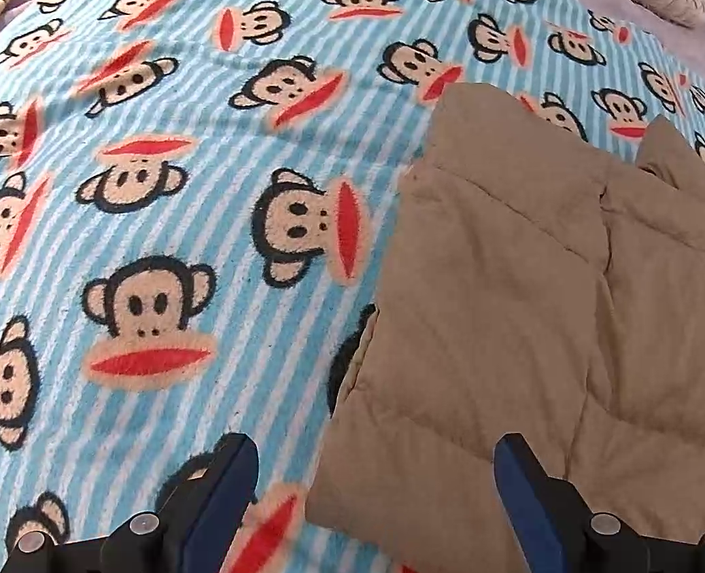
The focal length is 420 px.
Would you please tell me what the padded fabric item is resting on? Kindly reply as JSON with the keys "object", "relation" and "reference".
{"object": "tan padded fabric item", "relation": "on", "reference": "blue and white striped blanket with monkey faces"}
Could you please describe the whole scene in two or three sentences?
A blue and white striped blanket printed with cartoon monkey faces with wide red mouths is spread across most of the view. A tan, padded fabric item with stitched seams lies on it at the right. Two dark gripper fingers reach in from the bottom edge.
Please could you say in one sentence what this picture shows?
The picture shows a tan padded fabric item lying on a blue and white striped blanket covered with cartoon monkey faces, with two dark gripper fingers at the bottom edge.
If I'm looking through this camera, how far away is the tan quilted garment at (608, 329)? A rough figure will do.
The image puts the tan quilted garment at (608, 329) at a depth of 8 inches.
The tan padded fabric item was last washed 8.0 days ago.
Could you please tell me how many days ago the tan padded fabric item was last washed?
The tan padded fabric item was last washed 8.0 days ago.
